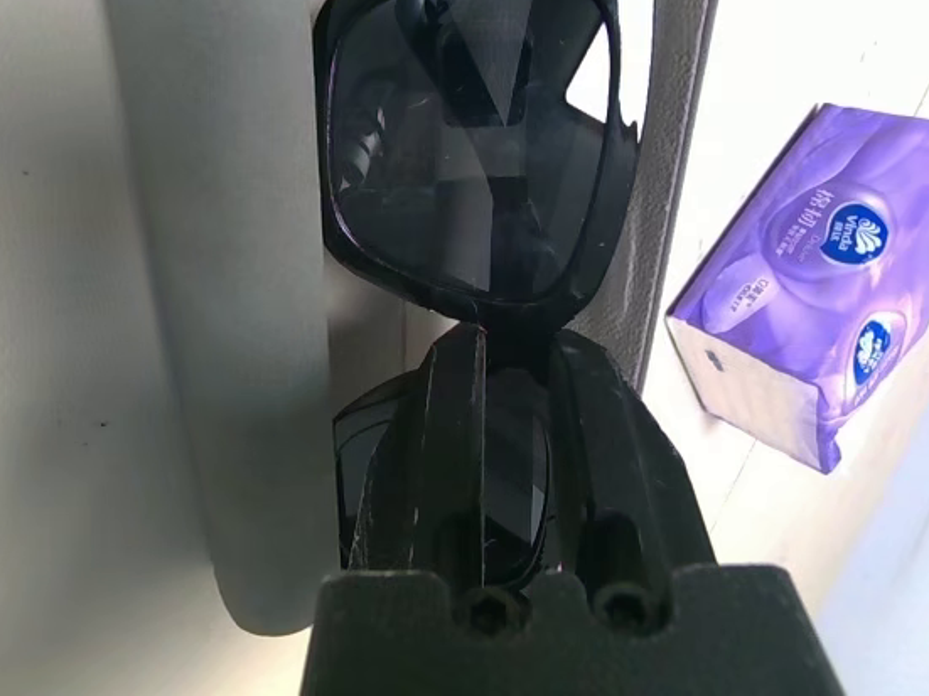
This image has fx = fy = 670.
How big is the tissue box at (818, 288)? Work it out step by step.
Physical size ~ 14.2 cm
Edge pixels: (731, 421), (928, 122)
Size in pixels = sqrt((928 - 731)**2 + (421 - 122)**2) = 358 px
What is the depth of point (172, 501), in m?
0.14
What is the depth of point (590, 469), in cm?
8.6
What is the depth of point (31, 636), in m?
0.12
